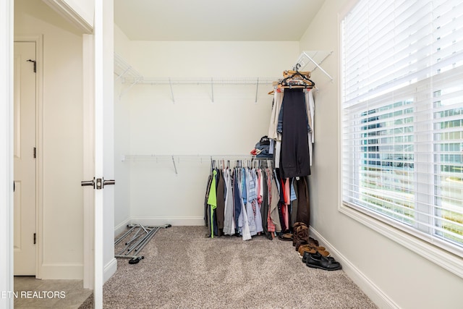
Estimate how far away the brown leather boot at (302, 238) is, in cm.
231.4
